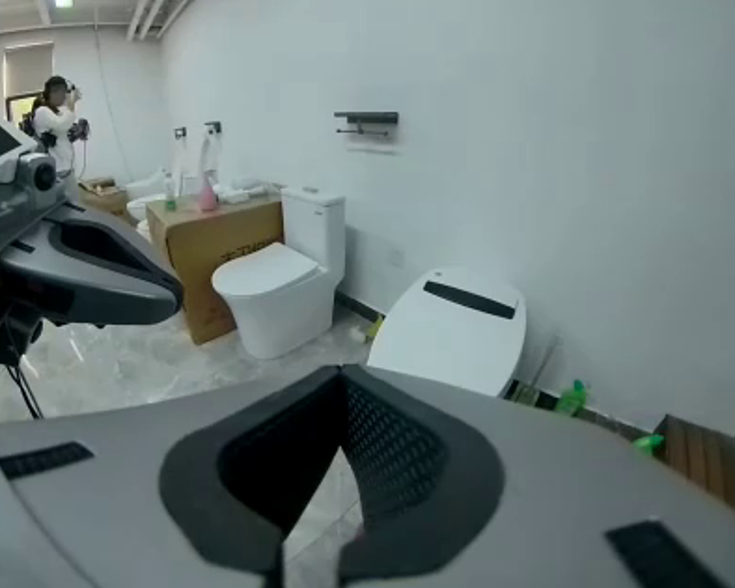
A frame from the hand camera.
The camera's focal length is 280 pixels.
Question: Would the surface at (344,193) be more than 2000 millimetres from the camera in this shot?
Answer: no

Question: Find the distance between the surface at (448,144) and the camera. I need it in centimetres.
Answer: Depth: 94.7 centimetres.

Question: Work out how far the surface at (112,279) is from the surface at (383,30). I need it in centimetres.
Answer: Somewhere around 132.5 centimetres.

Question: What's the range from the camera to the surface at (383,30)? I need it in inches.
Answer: 33.5 inches.

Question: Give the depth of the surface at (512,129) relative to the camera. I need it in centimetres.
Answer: Estimated at 78.7 centimetres.

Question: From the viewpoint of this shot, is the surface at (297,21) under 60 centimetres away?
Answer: no

